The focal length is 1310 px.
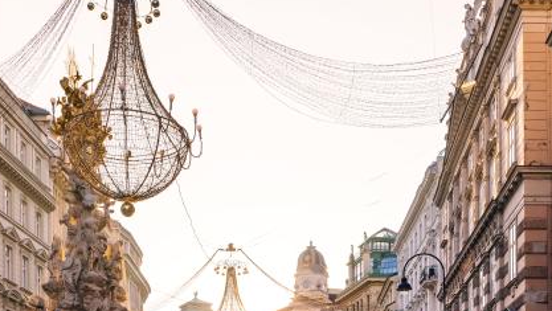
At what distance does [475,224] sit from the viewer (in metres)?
57.8

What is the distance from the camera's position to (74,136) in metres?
40.6

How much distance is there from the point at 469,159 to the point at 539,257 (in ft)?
66.5

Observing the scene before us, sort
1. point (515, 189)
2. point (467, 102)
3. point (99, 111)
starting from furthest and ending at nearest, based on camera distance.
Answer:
1. point (467, 102)
2. point (515, 189)
3. point (99, 111)

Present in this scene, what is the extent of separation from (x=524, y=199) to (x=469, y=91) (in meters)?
15.0

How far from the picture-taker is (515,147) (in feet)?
150

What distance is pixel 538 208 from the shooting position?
4311 centimetres

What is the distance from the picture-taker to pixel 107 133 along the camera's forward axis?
123ft

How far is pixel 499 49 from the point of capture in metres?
49.4

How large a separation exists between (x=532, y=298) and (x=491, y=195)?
36.6 ft

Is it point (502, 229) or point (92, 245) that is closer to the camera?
point (92, 245)

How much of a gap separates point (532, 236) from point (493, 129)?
10.3 metres

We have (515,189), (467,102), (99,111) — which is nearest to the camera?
(99,111)

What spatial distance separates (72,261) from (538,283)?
1512cm

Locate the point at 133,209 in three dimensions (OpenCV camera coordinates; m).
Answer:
(-4.31, 1.63, 39.41)

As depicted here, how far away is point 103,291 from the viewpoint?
40.7 meters

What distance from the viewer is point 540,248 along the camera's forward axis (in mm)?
43038

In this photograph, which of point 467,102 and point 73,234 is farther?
point 467,102

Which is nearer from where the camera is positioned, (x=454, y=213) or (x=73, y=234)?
(x=73, y=234)

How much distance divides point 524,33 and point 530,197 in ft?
17.7

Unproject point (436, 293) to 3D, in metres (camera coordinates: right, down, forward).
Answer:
(9.61, 8.26, 78.64)

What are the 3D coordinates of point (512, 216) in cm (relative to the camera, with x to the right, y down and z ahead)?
(834, 215, 4625)

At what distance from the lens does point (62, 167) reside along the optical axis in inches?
1661
